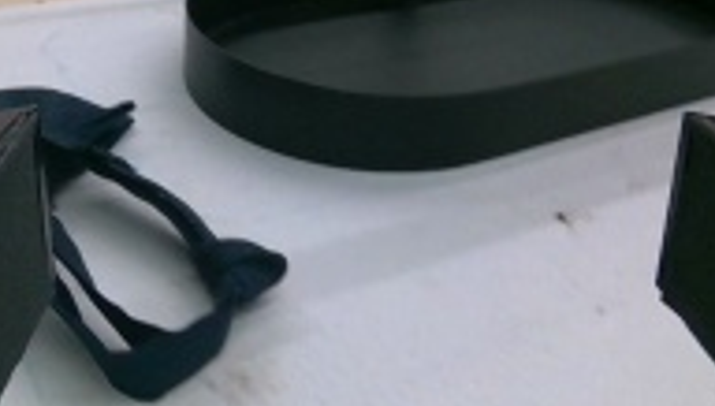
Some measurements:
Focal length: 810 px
**delta depth point (582, 135) vs point (337, 102)? Use metres. A rough figure will do.**
0.06

**Say which is more distant from the camera: point (672, 404) or point (672, 72).**
point (672, 72)

**Say whether point (27, 266) sits closer to the lens than point (214, 80) does.**
Yep.

**Taking depth into account, what's the distance between point (672, 404) and point (273, 76)? Use metres. A rough figure will do.**
0.15

**depth from camera for point (273, 76)
Use metres. A rough figure will do.**
0.27

**How far is point (582, 135) to point (337, 102)? Use metres. A rough figure will do.**
0.11

